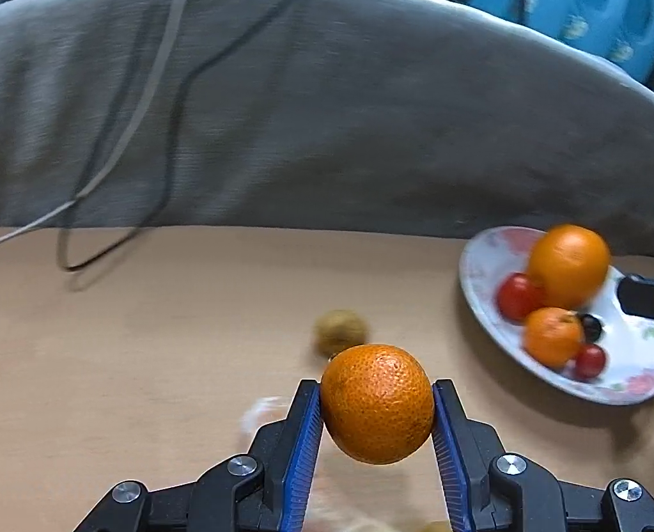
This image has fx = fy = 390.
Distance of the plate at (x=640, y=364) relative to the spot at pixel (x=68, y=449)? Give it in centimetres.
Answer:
36.2
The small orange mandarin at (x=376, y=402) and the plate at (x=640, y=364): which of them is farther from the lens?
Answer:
plate
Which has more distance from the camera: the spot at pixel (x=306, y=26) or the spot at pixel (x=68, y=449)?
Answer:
spot at pixel (x=306, y=26)
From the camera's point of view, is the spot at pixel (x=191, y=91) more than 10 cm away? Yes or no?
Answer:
Yes
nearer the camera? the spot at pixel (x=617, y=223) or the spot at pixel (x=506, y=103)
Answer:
spot at pixel (x=506, y=103)
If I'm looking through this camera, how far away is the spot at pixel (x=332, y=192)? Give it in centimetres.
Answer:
29.4
